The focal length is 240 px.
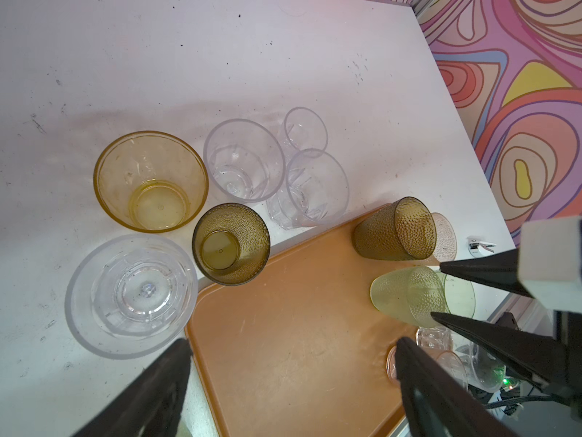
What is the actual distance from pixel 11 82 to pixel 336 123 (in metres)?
0.408

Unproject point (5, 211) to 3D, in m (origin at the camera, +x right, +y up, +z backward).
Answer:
(-0.263, 0.006, -0.226)

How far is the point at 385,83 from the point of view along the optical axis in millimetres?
516

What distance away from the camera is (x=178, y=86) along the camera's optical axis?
12.61 inches

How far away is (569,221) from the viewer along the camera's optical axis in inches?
4.12

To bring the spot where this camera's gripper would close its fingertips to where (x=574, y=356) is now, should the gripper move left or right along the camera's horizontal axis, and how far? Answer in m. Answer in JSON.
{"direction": "right", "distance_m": 0.160}

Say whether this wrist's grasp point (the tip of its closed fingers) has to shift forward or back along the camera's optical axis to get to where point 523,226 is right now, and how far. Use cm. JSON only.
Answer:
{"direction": "forward", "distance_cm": 2.3}

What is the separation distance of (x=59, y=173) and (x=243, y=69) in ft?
0.867

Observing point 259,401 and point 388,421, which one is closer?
point 259,401

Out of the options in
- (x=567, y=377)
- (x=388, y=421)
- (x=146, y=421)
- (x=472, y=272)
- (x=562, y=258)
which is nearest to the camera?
(x=146, y=421)

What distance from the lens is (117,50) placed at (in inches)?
11.66

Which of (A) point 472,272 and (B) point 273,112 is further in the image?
(B) point 273,112

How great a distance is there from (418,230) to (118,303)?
0.346 meters

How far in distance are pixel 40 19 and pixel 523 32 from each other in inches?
33.45

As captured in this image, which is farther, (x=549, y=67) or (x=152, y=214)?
(x=549, y=67)

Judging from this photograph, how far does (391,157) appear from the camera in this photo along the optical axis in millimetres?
473

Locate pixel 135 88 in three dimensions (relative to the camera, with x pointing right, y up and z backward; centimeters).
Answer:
(-19.0, 14.8, -29.6)

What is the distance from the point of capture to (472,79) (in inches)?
24.67

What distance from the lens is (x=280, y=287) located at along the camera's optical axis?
12.62 inches

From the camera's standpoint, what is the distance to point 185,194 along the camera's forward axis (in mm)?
283

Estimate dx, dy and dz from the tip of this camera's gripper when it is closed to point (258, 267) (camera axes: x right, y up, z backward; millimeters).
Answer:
(-32, 5, -148)

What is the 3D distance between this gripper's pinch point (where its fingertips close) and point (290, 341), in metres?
0.236

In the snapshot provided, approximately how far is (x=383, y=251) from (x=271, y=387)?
0.210 metres

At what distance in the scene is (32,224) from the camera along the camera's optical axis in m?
0.232

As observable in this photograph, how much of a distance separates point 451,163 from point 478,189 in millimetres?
101

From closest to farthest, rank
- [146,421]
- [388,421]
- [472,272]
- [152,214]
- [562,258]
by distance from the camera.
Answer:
1. [146,421]
2. [562,258]
3. [472,272]
4. [152,214]
5. [388,421]

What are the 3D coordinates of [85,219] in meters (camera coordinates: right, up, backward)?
(-0.209, -0.001, -0.250)
